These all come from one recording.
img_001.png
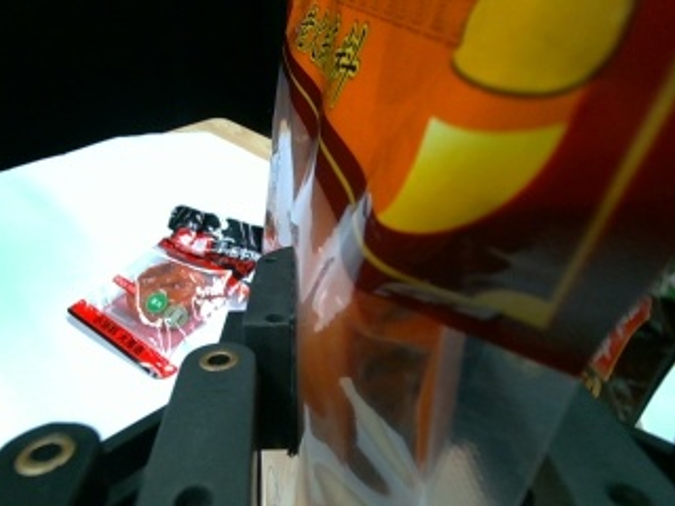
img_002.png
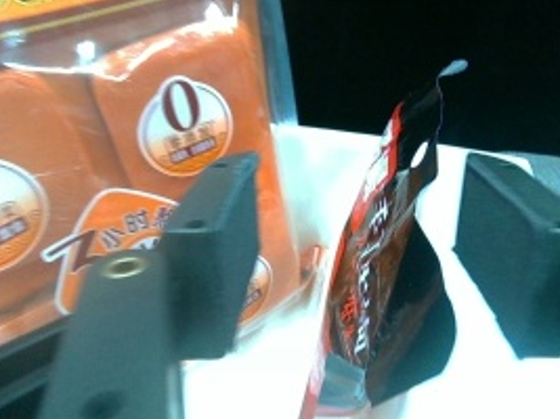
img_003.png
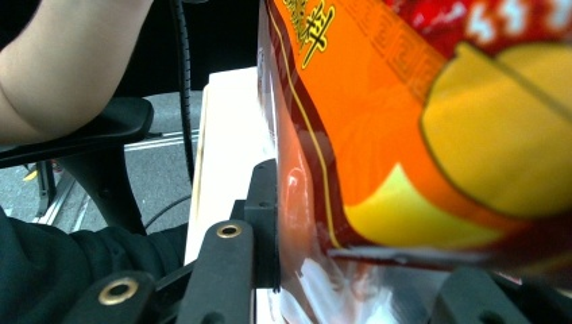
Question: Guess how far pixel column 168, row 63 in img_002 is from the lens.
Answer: 15.7 cm

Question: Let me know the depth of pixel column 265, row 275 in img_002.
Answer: 21.9 cm

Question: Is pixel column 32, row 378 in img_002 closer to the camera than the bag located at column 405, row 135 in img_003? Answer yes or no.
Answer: no

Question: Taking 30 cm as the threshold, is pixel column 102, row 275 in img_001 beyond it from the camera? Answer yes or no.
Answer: yes

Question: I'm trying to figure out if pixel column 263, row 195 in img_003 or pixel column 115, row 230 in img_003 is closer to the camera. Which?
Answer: pixel column 263, row 195 in img_003

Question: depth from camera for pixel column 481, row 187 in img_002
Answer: 9.5 cm

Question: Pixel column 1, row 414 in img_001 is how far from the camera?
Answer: 28.0 cm

